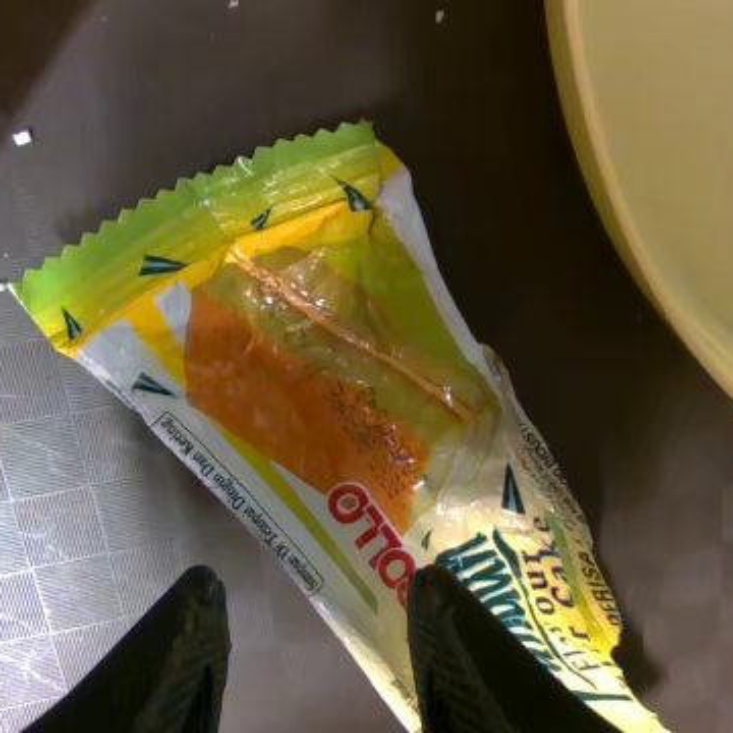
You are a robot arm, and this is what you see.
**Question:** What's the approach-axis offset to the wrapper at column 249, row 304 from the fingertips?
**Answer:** Around 2.0 centimeters to go.

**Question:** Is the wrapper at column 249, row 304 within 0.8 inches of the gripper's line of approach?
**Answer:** Nope.

